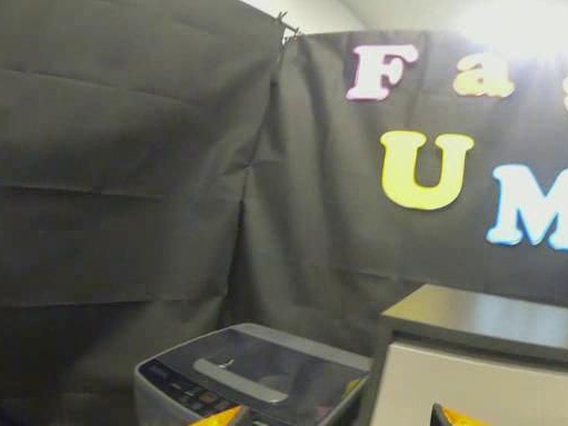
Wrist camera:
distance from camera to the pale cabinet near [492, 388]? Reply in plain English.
From where the picture was taken, the pale cabinet near [492, 388] is about 10.1 inches away.
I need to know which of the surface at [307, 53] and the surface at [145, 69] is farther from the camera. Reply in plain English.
Checking the surface at [307, 53] against the surface at [145, 69], the farther from the camera turns out to be the surface at [307, 53].
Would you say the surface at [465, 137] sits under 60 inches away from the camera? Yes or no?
yes
